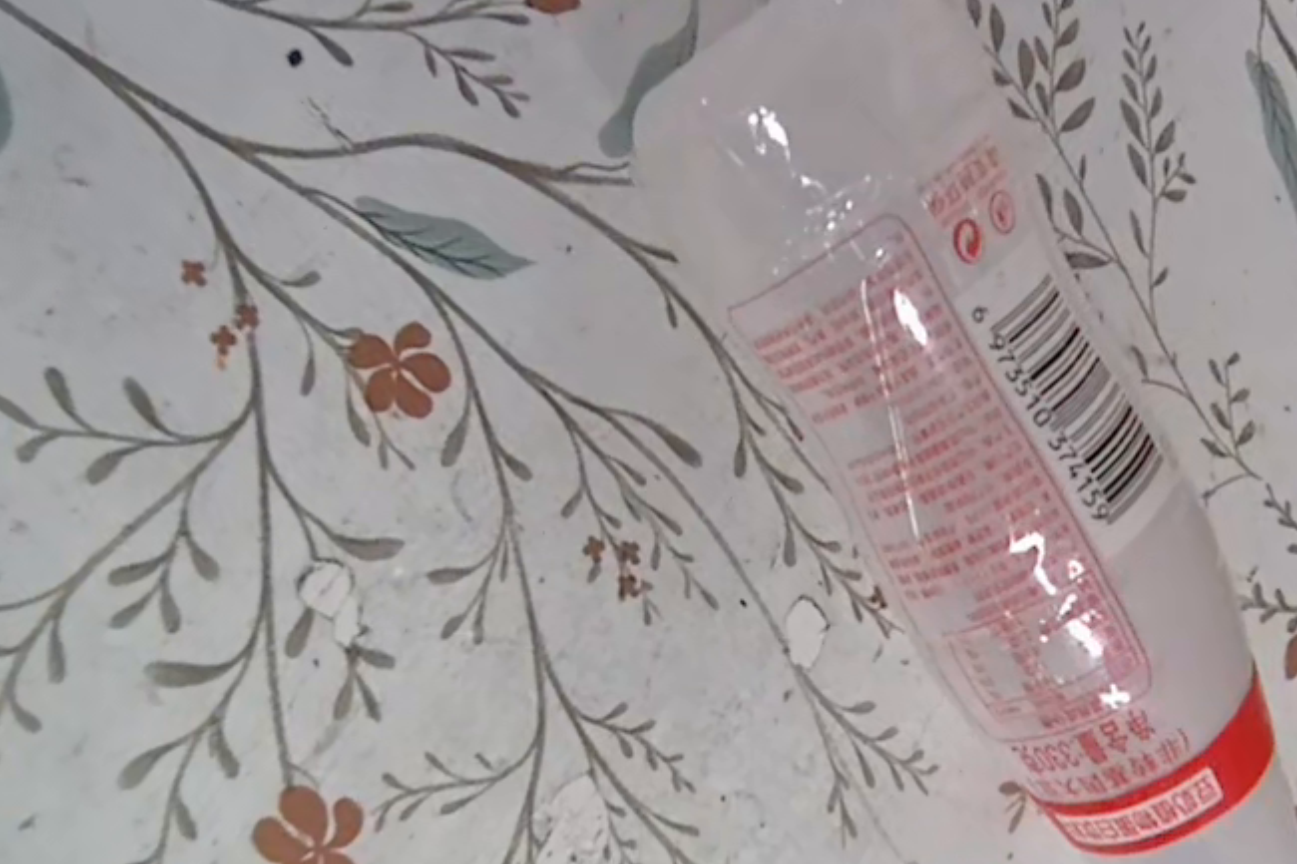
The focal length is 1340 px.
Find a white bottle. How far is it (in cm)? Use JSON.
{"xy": [843, 166], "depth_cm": 18.4}
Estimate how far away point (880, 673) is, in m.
0.251
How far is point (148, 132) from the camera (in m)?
0.212
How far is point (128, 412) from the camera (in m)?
0.211
